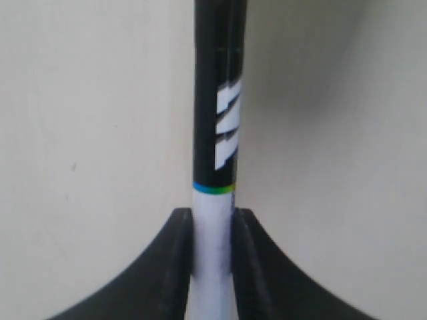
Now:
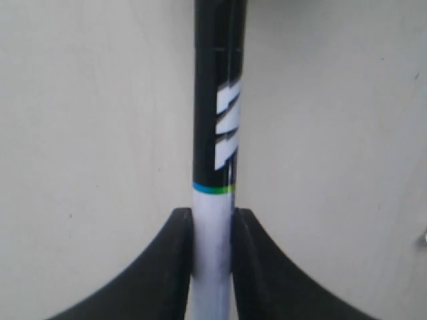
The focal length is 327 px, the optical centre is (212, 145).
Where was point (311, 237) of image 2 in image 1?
[392, 231]
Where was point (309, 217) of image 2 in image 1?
[393, 198]
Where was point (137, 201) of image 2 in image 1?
[161, 150]
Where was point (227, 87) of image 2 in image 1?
moved
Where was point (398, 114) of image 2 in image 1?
out of view
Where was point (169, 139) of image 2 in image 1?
hidden
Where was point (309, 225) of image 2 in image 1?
[392, 212]
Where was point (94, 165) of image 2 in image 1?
[116, 90]
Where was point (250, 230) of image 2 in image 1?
on the gripper
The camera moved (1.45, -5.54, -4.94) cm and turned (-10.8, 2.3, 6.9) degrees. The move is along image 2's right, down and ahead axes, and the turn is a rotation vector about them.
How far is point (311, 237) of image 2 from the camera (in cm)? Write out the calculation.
Same point in image 1: (392, 231)
Lens distortion: small
With the camera's turn undone = (392, 231) rotated by (10.8, -2.3, -6.9) degrees = (376, 146)
Shift in y = 146 - 237 = -91 px
Pixels from centre = 146 - 145 = 1 px
Depth = (focal length · move down - pixels from centre · move ahead) / shift = (327 · (-5.54) - 1 · (-4.94)) / (-91) = (-1811.58 - (-4.94)) / (-91) = -1806.64 / (-91) = 19.9 cm
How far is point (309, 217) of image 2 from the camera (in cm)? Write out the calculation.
Same point in image 1: (393, 198)
Lens distortion: small
With the camera's turn undone = (393, 198) rotated by (10.8, -2.3, -6.9) degrees = (376, 115)
Shift in y = 115 - 217 = -102 px
Pixels from centre = 115 - 145 = -30 px
Depth = (focal length · move down - pixels from centre · move ahead) / shift = (327 · (-5.54) - (-30) · (-4.94)) / (-102) = (-1811.58 - 148.2) / (-102) = -1959.78 / (-102) = 19.2 cm
